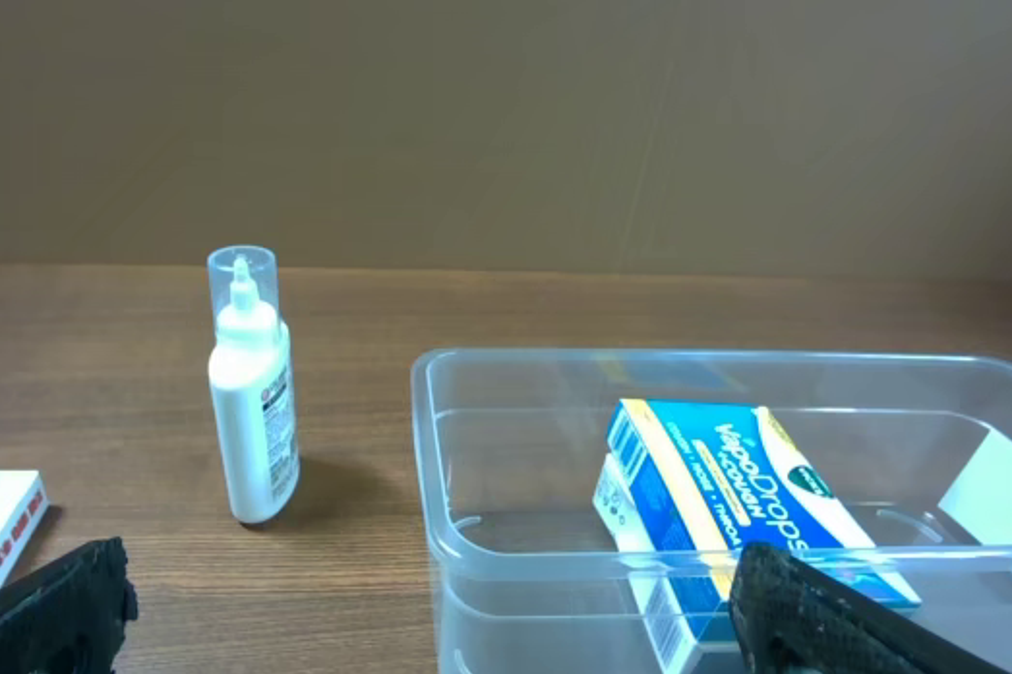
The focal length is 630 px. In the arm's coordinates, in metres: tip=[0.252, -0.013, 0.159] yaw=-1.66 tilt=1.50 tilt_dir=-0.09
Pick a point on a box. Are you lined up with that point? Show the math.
Box: pixel (724, 506)
Going straight down, the gripper lands: below the picture
Offset right in the picture ≈ 0.122 m
Offset up in the picture ≈ 0.120 m
Picture right, in the arm's axes = (cos(yaw), sin(yaw)) = (cos(-1.66), sin(-1.66)) = (-0.089, -0.996)
Picture up, in the arm's axes = (-sin(yaw), cos(yaw)) = (0.996, -0.089)
Move = offset right × picture right + offset up × picture up = 0.122 × (-0.089, -0.996) + 0.120 × (0.996, -0.089) = (0.109, -0.132) m
New position = tip + move = (0.252, -0.013) + (0.109, -0.132) = (0.361, -0.145) m
Length of the move = √(0.109² + (-0.132)²) = 0.171 m
Lined up (within 0.02 m)? 0.171 ≥ 0.02, so no
